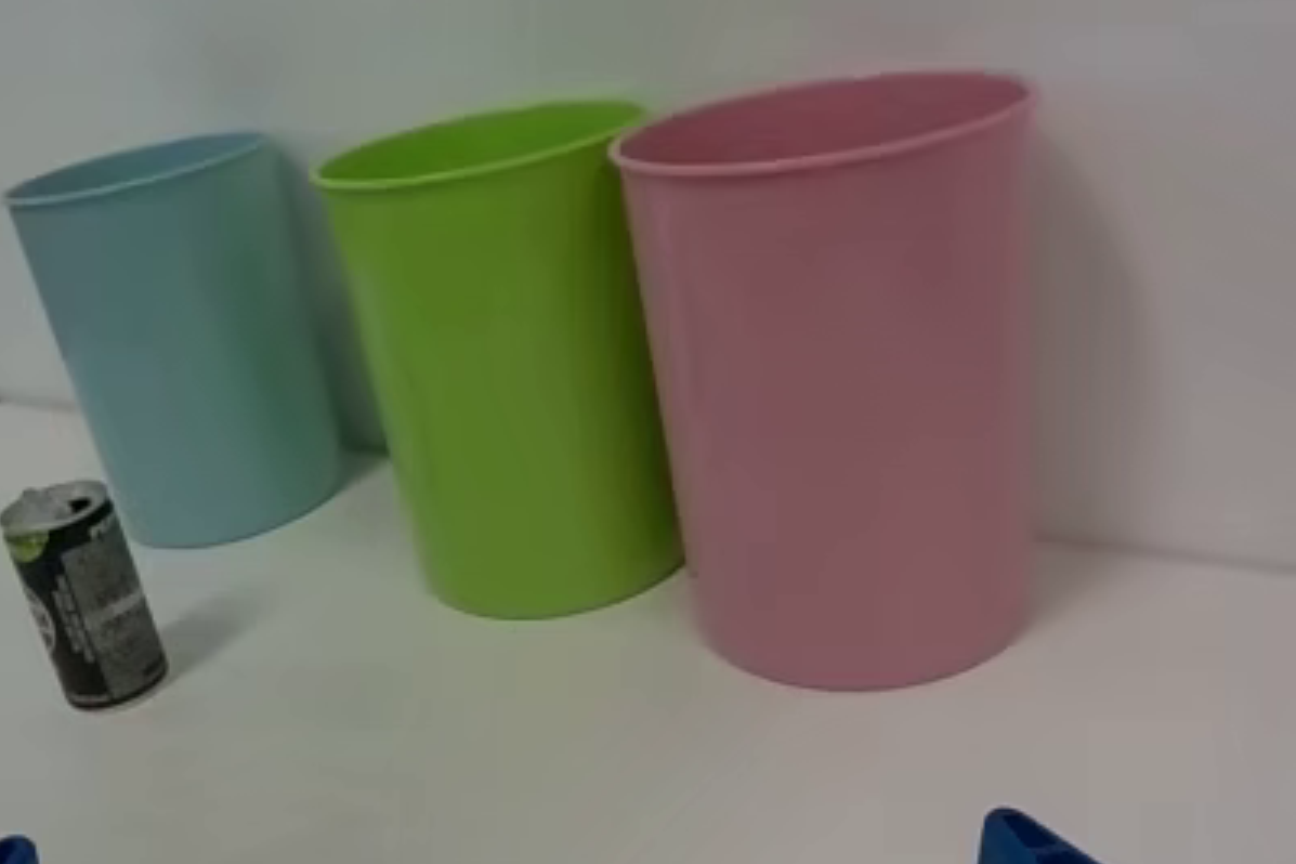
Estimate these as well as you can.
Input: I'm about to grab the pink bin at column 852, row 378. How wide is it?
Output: 13.7 cm.
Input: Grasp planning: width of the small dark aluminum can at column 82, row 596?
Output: 5.1 cm.
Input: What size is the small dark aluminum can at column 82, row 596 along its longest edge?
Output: 10.9 cm.
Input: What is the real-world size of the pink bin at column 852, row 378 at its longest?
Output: 24.8 cm.
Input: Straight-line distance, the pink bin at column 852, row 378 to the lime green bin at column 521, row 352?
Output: 15.1 cm.
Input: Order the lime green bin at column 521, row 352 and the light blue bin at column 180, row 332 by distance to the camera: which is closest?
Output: The lime green bin.
